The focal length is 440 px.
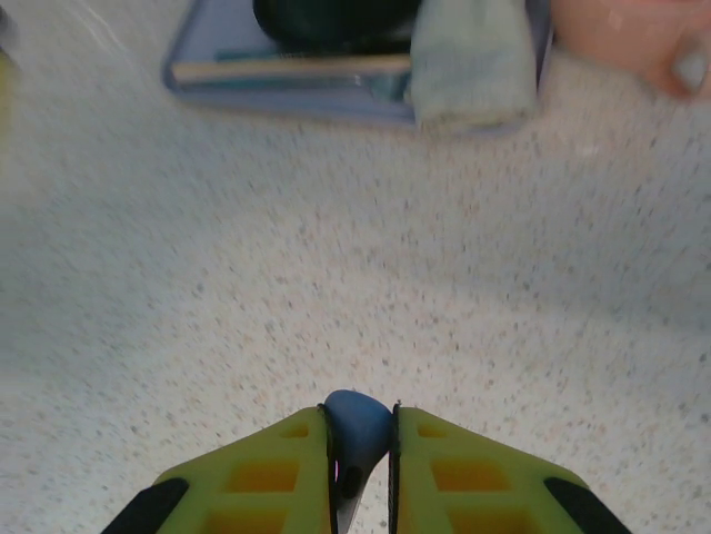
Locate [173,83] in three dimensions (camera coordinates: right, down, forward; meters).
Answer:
(-0.156, -0.160, 0.368)

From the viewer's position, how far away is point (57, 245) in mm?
355

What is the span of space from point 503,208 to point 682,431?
0.514ft

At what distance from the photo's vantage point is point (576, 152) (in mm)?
284

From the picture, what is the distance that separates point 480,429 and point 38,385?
316mm

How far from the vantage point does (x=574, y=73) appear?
0.984 ft

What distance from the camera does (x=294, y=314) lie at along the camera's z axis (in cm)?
29.3

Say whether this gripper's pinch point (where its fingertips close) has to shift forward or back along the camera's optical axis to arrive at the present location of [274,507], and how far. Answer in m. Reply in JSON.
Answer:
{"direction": "back", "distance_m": 0.036}

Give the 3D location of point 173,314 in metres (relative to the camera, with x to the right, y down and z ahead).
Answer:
(-0.132, 0.031, 0.313)

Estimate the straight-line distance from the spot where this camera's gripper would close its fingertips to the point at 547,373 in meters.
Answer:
0.191

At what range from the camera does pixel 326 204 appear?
313 millimetres

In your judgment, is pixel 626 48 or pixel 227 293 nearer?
pixel 626 48

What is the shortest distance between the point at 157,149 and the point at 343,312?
0.218 m

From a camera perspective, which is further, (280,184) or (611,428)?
(280,184)

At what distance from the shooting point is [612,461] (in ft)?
0.753

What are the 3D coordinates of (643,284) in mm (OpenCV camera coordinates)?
(168, 7, 252)

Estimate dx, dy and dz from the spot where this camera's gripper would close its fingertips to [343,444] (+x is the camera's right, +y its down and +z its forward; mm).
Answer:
(-4, -1, -9)

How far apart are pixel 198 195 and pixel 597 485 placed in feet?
1.065

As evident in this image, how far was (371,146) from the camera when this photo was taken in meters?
0.318

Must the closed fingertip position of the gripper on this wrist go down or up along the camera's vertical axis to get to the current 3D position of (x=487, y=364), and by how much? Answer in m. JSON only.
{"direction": "down", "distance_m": 0.020}

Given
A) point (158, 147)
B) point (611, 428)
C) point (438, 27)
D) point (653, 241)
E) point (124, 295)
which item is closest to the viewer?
point (611, 428)

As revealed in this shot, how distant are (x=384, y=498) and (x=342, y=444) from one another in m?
0.191

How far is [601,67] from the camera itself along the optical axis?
0.297 meters

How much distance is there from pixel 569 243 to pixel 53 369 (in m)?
0.372

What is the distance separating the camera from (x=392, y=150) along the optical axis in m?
0.313

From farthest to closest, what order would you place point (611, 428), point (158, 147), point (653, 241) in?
point (158, 147)
point (653, 241)
point (611, 428)

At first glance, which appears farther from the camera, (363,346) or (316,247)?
(316,247)
